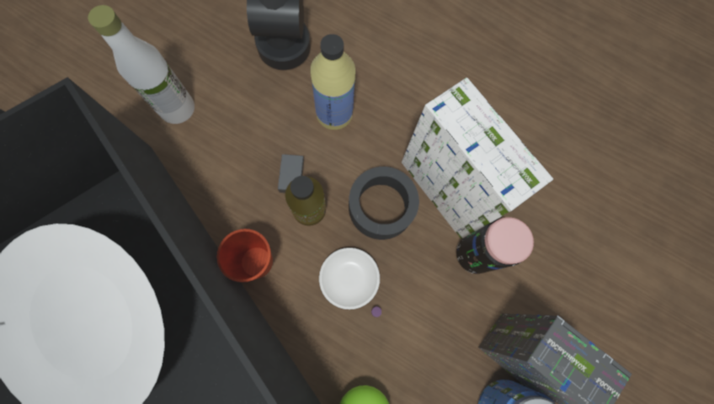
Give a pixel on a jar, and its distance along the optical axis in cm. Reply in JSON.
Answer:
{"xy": [495, 246], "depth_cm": 52.3}

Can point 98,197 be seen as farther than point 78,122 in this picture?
Yes

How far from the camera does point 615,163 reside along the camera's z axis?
2.355ft

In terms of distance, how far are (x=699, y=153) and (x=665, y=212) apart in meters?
0.132

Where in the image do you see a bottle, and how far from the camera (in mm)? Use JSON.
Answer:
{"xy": [143, 67], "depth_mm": 561}

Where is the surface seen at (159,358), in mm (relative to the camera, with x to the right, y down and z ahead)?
(-240, 190, 510)

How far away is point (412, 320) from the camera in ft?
2.108

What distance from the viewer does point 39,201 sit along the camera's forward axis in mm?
619

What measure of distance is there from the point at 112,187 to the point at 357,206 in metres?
0.396

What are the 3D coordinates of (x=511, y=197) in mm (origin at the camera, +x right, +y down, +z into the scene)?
(176, -5, 478)

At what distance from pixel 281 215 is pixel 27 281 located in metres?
0.345

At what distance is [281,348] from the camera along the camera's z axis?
60.7 centimetres

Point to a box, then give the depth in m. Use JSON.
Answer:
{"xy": [554, 359], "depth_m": 0.468}

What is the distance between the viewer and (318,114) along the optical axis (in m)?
0.683

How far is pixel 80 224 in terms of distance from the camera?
0.657 meters

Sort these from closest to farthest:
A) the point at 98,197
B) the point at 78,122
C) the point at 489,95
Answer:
the point at 78,122, the point at 98,197, the point at 489,95

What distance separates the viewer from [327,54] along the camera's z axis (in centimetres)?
53.1

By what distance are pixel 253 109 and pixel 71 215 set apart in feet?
1.082

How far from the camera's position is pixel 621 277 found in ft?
2.199

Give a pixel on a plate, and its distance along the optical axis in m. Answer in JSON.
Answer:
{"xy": [77, 320], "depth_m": 0.546}

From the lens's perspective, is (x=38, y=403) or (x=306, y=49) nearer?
(x=38, y=403)
